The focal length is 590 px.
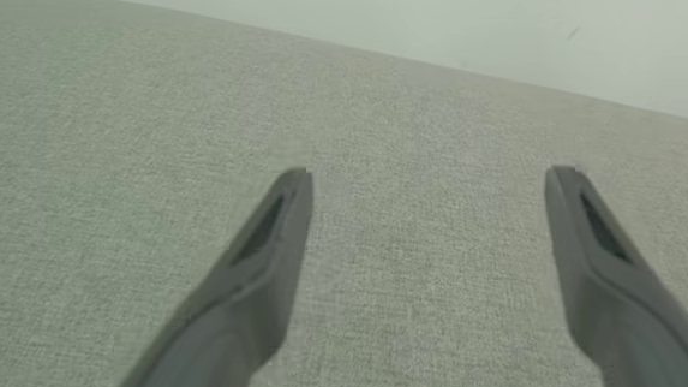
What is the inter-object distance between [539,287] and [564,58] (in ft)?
1.643

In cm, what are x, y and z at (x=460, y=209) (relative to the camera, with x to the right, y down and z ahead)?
(5.7, 0.8, 28.5)

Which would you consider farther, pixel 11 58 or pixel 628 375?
pixel 11 58

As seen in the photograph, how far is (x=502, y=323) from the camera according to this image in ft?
0.761

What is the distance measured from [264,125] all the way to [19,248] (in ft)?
0.433

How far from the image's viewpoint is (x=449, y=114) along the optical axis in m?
0.369

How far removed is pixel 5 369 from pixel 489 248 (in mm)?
188

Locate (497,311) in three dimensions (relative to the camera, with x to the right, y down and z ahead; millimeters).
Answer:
(63, 49, 236)

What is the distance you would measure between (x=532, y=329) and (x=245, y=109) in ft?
0.641

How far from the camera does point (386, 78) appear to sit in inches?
16.22

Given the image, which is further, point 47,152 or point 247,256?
point 47,152

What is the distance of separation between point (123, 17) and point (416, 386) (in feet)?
1.186

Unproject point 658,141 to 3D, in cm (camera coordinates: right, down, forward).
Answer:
(22.6, -3.7, 39.3)

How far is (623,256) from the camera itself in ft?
0.262

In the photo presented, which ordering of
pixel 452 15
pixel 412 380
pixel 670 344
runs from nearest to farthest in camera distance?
pixel 670 344
pixel 412 380
pixel 452 15

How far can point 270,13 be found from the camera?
0.678m

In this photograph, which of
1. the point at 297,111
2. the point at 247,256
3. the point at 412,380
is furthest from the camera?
the point at 297,111

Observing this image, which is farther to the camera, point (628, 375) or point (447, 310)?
point (447, 310)

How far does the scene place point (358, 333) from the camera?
22.1 cm

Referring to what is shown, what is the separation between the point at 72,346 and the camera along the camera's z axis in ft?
0.673

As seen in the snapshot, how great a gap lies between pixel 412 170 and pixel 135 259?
0.461 ft

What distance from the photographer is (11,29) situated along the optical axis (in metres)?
0.396

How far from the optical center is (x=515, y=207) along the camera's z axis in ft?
0.961
